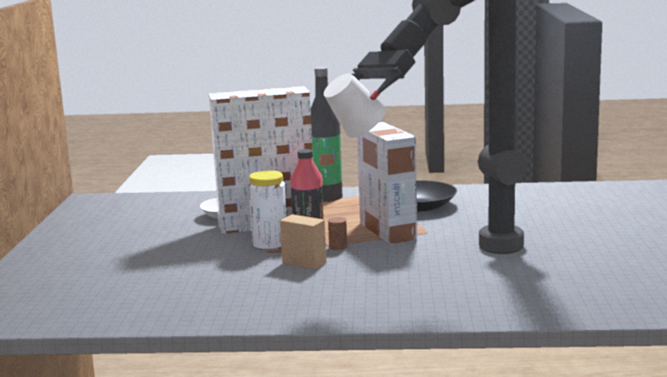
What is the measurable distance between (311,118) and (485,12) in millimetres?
1811

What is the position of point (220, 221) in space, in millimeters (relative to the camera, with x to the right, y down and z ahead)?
(-233, 69, 2019)

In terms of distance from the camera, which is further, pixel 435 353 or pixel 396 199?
pixel 435 353

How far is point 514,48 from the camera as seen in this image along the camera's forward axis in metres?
1.766

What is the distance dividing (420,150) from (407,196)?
11.334ft

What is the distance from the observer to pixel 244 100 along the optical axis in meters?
1.962

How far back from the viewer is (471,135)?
563.9cm

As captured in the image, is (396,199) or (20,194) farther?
(20,194)

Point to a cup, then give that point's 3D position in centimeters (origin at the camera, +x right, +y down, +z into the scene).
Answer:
(353, 105), at (3.4, -14.1, 166.6)

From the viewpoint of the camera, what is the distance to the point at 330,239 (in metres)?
1.906

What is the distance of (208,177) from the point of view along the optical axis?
3417 millimetres

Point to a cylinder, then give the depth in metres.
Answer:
(337, 233), 1.895 metres

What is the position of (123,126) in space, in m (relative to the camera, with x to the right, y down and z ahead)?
(-1.338, -0.394, 6.237)

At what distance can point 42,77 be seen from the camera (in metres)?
2.189

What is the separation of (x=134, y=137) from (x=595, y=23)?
3.633 metres

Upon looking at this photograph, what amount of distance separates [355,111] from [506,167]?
327 mm

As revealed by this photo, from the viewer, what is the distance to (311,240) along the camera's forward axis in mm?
1796

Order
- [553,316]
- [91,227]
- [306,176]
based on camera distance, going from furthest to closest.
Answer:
[91,227]
[306,176]
[553,316]

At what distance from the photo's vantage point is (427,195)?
2206mm
